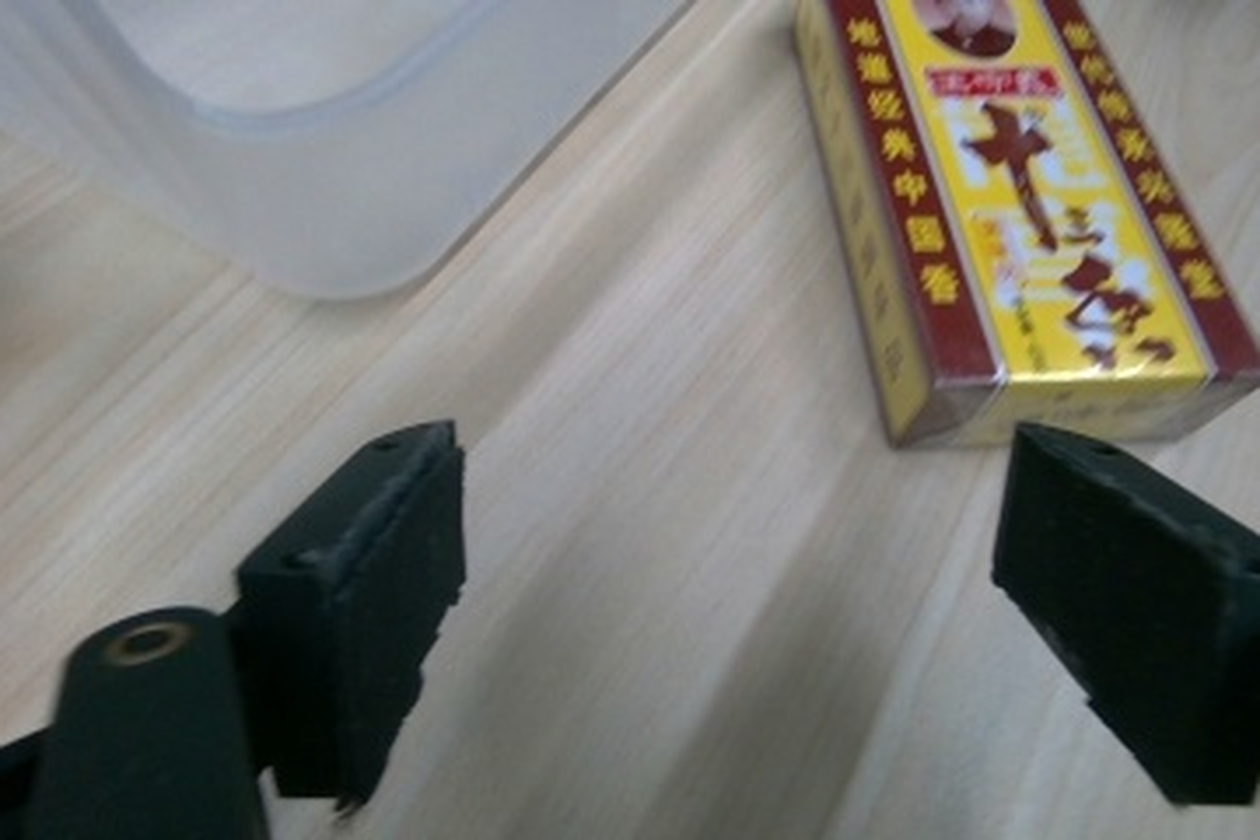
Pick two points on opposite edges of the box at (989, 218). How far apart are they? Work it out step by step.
True span: about 6.2 cm
Endpoints: (848, 251), (1172, 176)
Span in the image = sqrt((1172 - 848)^2 + (251 - 176)^2) = 333 px
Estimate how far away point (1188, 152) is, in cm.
18.3
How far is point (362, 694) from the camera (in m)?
0.07
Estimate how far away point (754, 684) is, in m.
0.12
